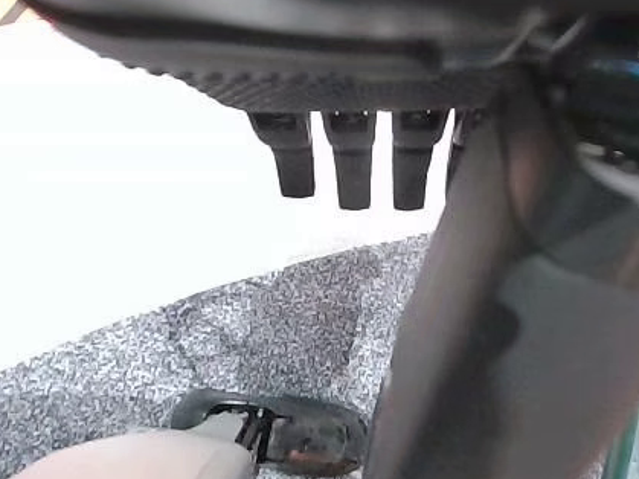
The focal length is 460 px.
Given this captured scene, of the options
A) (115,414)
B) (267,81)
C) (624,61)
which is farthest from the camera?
(115,414)

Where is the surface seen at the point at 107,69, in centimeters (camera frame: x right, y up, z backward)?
(-23.7, 19.3, -56.1)

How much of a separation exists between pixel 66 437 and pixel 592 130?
1.701ft

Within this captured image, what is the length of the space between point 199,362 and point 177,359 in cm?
2.0

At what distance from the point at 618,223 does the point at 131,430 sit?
1.626 feet

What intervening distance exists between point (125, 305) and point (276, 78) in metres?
0.468

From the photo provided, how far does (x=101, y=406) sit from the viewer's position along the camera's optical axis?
46.4 centimetres

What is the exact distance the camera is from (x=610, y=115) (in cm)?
4.5

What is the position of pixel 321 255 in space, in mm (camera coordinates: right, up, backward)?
(2, -18, -510)

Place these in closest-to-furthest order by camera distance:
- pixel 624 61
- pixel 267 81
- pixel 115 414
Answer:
pixel 624 61 < pixel 267 81 < pixel 115 414

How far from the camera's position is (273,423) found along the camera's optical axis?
43.7 cm

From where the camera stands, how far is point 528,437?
58 millimetres

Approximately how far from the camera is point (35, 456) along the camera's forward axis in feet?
1.479

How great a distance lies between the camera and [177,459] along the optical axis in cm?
26.2

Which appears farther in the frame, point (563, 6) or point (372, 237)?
point (372, 237)

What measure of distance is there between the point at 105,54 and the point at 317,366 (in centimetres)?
44.4

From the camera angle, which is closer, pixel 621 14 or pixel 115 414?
pixel 621 14

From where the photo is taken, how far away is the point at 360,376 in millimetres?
480

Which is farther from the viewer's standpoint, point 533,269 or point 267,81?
point 267,81

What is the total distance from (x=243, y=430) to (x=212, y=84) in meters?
0.393

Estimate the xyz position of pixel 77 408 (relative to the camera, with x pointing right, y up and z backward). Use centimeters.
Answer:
(-21.7, -15.3, -46.3)

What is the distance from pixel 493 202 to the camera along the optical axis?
0.049 metres

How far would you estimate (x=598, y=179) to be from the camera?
0.042m
